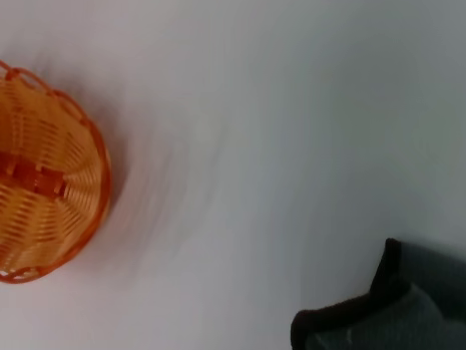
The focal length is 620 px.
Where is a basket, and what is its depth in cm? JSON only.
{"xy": [54, 156], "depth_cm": 31.6}
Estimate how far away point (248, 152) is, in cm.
32.1
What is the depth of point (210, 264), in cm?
32.0
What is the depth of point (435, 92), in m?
0.31
